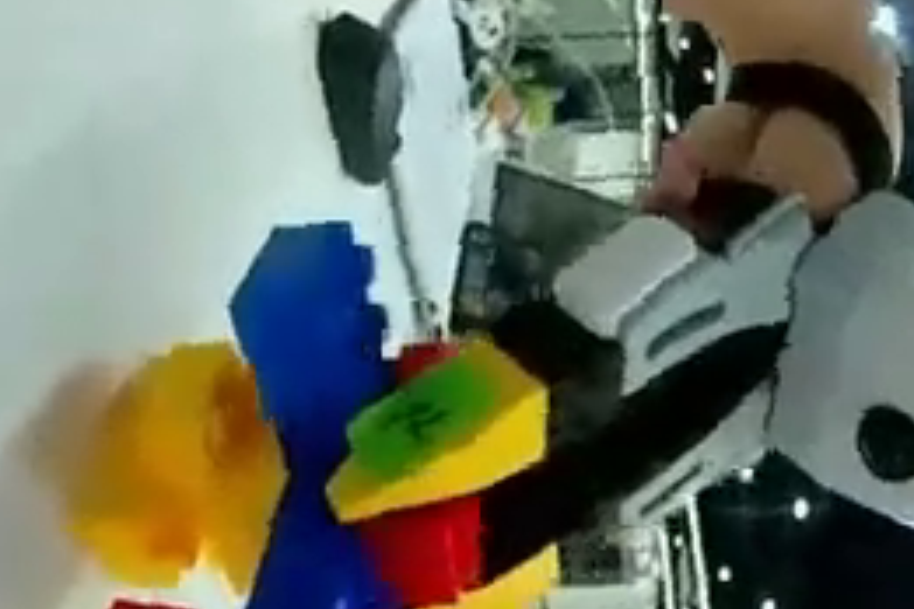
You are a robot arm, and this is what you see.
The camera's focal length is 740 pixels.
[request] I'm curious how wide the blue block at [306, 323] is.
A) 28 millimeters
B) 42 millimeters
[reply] A
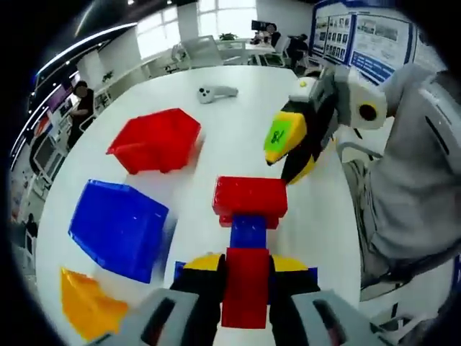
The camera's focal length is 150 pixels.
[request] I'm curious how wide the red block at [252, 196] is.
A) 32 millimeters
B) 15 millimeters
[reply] A
